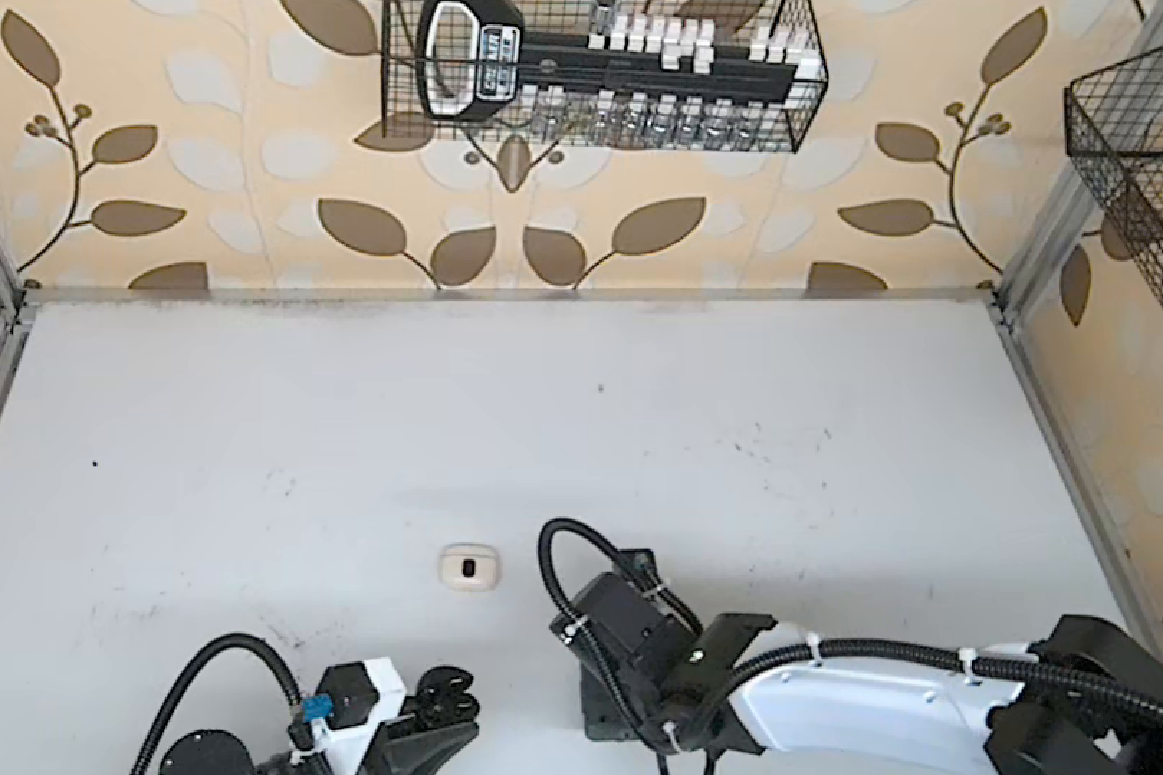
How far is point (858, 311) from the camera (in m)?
1.230
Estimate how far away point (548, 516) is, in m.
0.774
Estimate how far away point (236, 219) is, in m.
1.179
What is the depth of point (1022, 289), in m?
1.215
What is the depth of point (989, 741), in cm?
47.6
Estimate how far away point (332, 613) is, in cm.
98.0
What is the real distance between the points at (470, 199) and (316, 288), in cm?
22.2
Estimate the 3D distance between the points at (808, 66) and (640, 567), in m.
0.421
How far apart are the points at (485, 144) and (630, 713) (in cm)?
63.6
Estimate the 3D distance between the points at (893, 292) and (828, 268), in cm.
8.9
